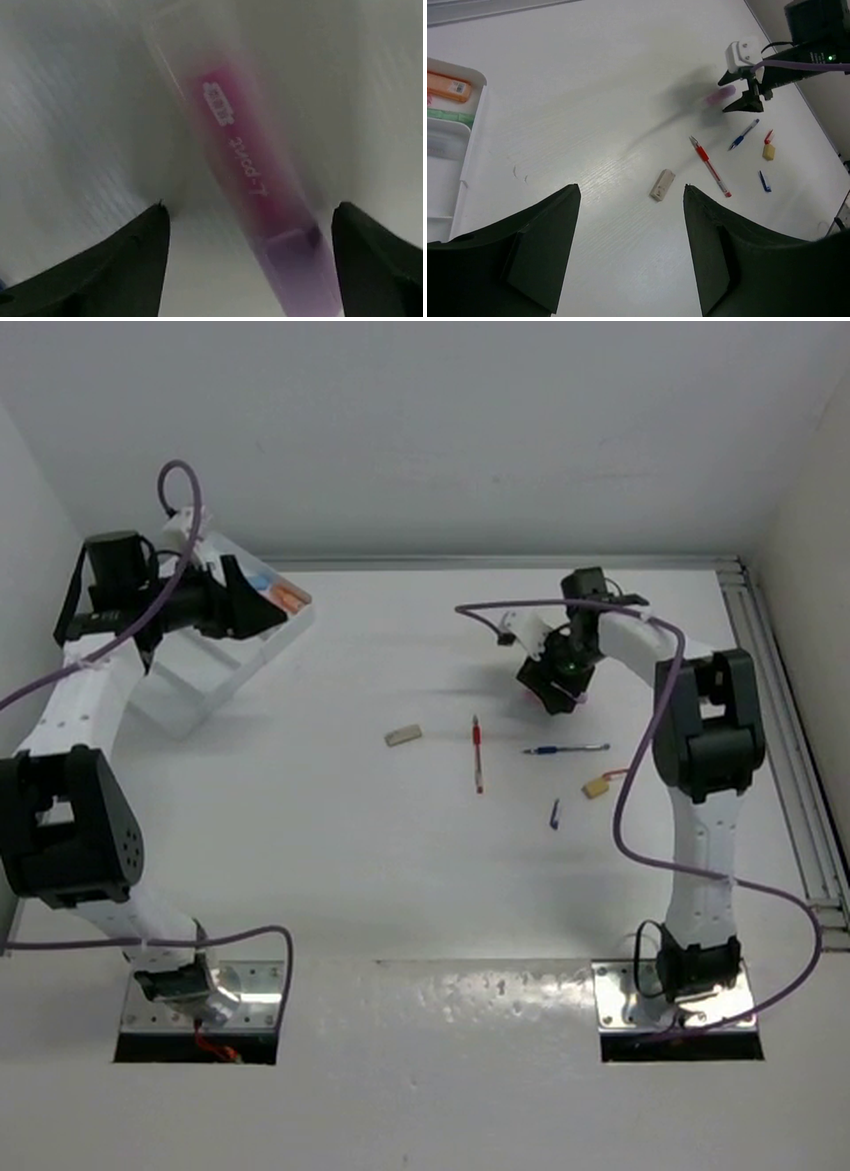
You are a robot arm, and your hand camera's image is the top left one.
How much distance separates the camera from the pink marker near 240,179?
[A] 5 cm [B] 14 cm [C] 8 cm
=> [B] 14 cm
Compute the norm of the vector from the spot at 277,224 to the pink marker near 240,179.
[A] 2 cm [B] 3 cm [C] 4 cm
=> [A] 2 cm
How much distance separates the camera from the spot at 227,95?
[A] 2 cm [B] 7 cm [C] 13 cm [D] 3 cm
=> [C] 13 cm
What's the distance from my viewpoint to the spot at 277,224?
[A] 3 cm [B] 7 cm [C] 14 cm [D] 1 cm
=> [C] 14 cm
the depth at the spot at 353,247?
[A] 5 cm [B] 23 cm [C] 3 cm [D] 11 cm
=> [D] 11 cm
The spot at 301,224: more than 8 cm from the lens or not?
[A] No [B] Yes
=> [B] Yes
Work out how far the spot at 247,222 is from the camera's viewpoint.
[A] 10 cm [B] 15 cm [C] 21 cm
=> [B] 15 cm
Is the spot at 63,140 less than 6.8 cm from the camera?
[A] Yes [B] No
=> [B] No
